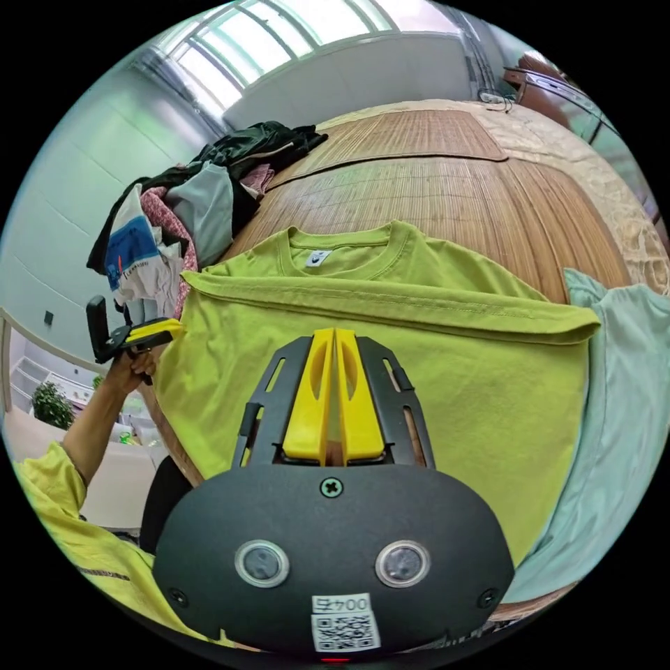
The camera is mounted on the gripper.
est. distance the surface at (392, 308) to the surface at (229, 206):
0.573 metres
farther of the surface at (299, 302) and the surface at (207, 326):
the surface at (207, 326)
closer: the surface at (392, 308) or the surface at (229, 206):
the surface at (392, 308)
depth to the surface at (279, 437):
0.064 metres
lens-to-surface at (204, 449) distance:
0.270 metres
